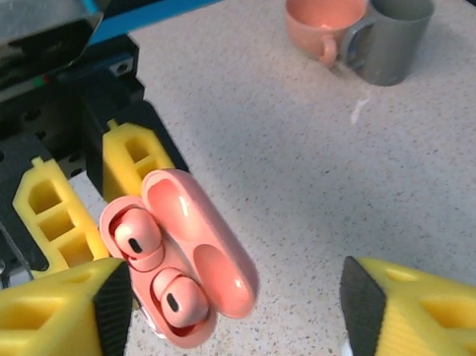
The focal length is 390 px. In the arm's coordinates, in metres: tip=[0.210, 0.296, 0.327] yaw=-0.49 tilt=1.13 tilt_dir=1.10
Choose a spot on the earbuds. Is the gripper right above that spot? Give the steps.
Earbuds: at (139, 238)
Spot straight below the gripper: (243, 320)
Offset right in the picture ≈ -0.035 m
Offset up in the picture ≈ 0.022 m
Picture right, in the arm's axes = (cos(yaw), sin(yaw)) = (cos(-0.49), sin(-0.49)) = (0.882, -0.471)
Picture up, in the arm's axes = (-sin(yaw), cos(yaw)) = (0.471, 0.882)
Move = offset right · picture right + offset up · picture up = -0.035 · (0.882, -0.471) + 0.022 · (0.471, 0.882) = (-0.021, 0.036) m
Goal = tip + move = (0.210, 0.296) + (-0.021, 0.036) = (0.189, 0.332) m
Length of the move = √((-0.021)² + 0.036²) = 0.042 m
Lined up (within 0.02 m)? 0.042 ≥ 0.02, so no
